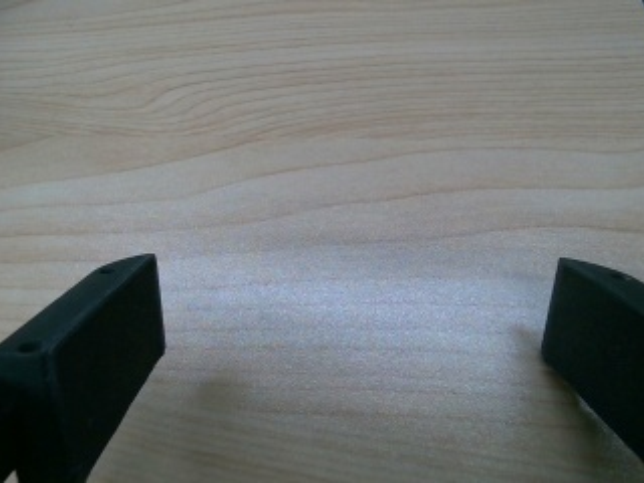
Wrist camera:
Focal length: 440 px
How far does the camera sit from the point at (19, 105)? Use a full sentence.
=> The depth of the point at (19, 105) is 0.146 m.
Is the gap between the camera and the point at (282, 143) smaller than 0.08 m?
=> No.
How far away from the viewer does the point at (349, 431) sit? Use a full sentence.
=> The point at (349, 431) is at a depth of 0.081 m.
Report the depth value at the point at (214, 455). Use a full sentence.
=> In camera coordinates, the point at (214, 455) has a depth of 0.081 m.
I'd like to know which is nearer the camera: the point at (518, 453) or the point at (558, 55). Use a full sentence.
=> Of the point at (518, 453) and the point at (558, 55), the shallower in depth is the point at (518, 453).
